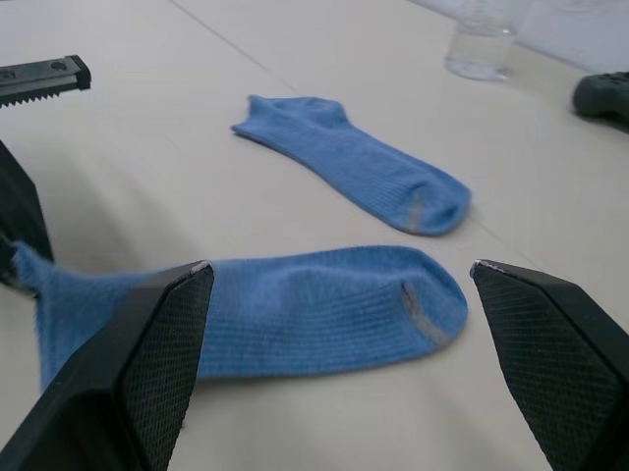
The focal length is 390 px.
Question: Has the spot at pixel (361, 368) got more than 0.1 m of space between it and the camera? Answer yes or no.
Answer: yes

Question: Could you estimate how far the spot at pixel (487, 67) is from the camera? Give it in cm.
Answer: 48.2 cm

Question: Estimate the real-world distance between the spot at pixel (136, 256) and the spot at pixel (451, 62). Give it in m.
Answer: 0.450 m

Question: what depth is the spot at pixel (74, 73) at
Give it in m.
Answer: 0.168 m

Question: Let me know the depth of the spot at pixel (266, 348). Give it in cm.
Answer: 17.5 cm

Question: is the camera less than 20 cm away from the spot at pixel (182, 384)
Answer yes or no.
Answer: yes

